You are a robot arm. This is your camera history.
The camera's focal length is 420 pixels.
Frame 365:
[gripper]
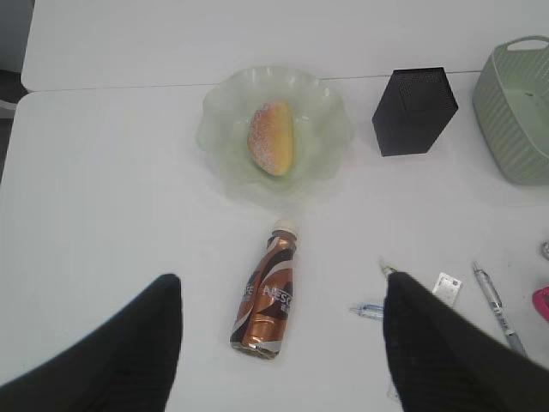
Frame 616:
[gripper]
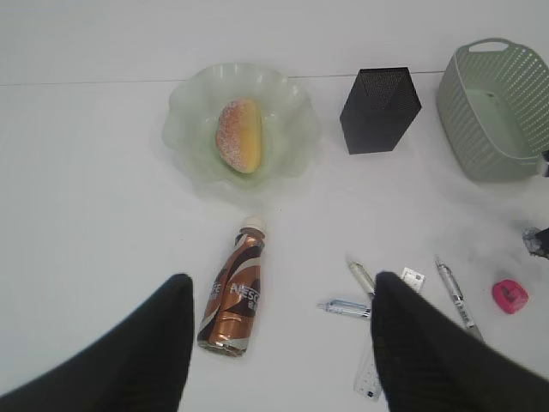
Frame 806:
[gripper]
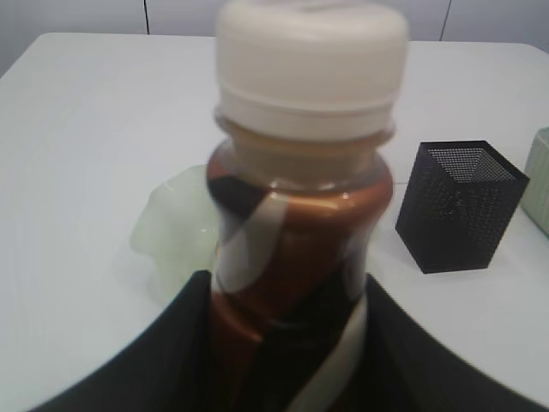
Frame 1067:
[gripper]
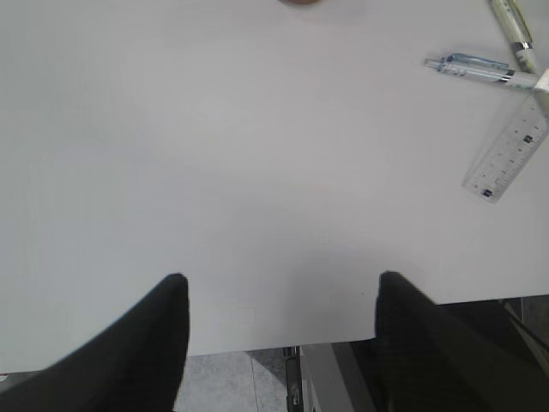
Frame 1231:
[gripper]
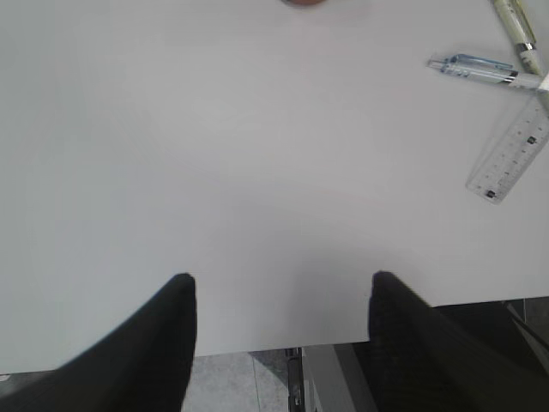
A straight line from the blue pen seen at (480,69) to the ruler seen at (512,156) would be seven centimetres long.
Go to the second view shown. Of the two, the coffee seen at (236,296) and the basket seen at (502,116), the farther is the basket.
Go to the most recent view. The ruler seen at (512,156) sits thirty-three centimetres from the camera.
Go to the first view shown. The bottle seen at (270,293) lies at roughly forty-eight centimetres from the camera.
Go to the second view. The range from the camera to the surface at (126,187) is fifty-eight centimetres.
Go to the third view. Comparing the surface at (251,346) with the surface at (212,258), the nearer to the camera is the surface at (251,346).
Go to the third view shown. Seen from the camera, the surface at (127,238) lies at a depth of forty-four centimetres.
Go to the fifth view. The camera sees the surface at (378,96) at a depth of thirty-four centimetres.
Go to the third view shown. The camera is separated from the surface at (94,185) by fifty-one centimetres.
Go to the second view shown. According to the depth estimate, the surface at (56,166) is fifty-nine centimetres from the camera.
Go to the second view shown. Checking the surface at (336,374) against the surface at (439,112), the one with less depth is the surface at (336,374).
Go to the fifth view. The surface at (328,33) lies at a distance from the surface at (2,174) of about twenty-nine centimetres.
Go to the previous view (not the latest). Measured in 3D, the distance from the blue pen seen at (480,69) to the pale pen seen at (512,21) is four centimetres.
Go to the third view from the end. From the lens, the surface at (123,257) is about forty-one centimetres away.
